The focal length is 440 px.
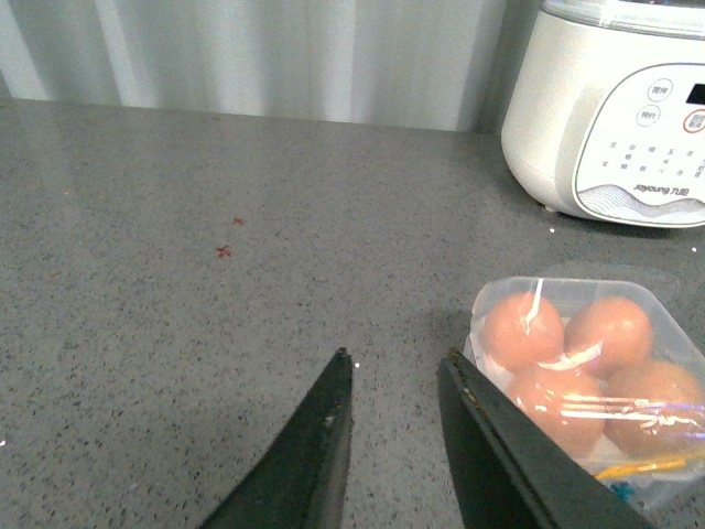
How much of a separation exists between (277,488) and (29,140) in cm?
62.3

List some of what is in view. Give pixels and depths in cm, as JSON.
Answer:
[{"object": "box", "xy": [589, 380], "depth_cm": 18.3}]

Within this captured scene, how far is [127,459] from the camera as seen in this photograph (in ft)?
0.662

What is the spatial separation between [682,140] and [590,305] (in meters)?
0.212

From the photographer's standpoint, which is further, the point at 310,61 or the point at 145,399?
the point at 310,61

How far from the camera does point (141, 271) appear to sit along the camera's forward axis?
0.320 meters

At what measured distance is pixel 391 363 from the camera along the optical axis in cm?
26.0

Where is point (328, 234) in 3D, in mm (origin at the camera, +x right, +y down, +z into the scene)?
(-20, -32, 380)

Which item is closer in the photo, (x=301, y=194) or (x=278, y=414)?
(x=278, y=414)

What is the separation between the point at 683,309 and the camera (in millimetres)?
329

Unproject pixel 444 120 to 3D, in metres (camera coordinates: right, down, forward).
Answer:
(0.129, -0.210, 0.612)

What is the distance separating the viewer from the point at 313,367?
0.835 feet

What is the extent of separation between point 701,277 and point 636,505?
25.8 centimetres

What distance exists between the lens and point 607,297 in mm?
230

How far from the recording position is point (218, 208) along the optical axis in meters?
0.406

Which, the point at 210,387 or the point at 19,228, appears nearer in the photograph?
the point at 210,387

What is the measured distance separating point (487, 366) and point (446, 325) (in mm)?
82

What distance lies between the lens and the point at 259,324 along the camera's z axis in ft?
0.925
